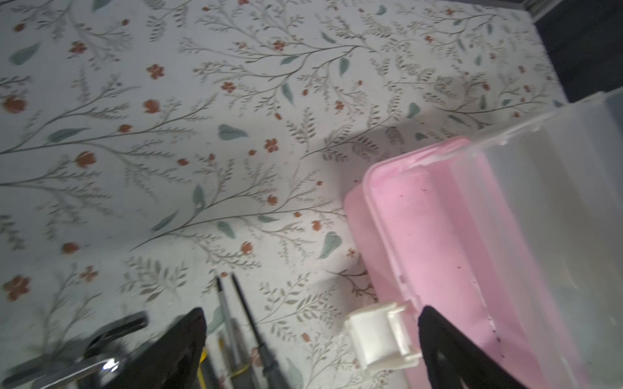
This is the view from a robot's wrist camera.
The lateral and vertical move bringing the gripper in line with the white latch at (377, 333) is 2 inches right and 4 inches down.
